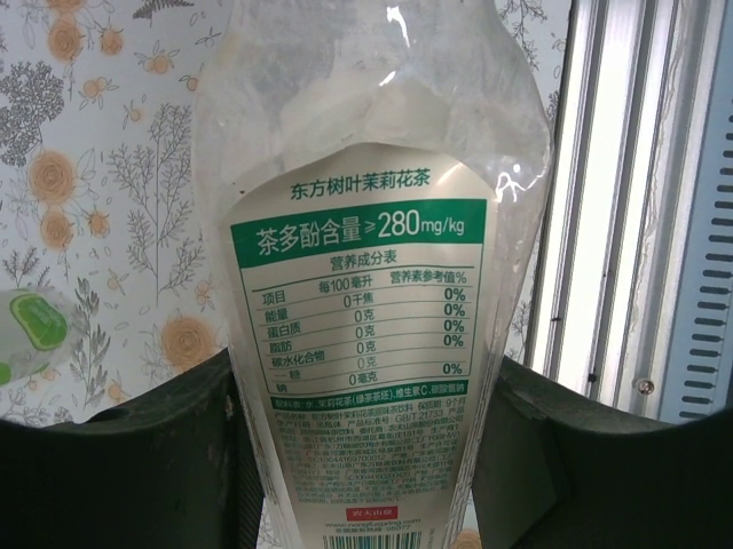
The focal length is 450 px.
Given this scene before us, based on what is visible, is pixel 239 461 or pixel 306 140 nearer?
pixel 306 140

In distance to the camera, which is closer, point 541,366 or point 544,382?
point 544,382

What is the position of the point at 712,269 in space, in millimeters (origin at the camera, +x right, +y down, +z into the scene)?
(234, -4, 296)

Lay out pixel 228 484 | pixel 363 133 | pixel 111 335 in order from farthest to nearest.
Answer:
pixel 111 335
pixel 228 484
pixel 363 133

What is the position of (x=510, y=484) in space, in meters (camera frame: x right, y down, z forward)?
(0.029, 0.041, 0.088)

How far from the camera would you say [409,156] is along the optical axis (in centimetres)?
6.6

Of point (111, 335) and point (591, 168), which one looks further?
point (111, 335)

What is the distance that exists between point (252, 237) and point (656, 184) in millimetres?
317

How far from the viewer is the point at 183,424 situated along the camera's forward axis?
2.79 inches

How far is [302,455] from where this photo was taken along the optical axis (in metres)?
0.091

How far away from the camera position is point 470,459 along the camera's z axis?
0.104 m

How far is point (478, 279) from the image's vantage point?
0.251 feet

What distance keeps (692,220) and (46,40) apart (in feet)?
1.611

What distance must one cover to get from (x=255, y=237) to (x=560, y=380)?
305mm

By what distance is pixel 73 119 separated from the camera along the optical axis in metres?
0.349

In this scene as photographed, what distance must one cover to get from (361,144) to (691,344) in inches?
13.12

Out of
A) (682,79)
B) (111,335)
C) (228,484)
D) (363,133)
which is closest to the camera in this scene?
(363,133)

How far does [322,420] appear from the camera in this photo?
0.086 m

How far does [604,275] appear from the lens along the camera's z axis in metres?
0.306

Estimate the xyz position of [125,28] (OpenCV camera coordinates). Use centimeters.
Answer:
(-18.0, -18.8, 33.7)

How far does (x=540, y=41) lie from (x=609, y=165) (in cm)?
9.5

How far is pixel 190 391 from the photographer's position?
0.277ft

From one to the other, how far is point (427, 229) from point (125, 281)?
0.347 m
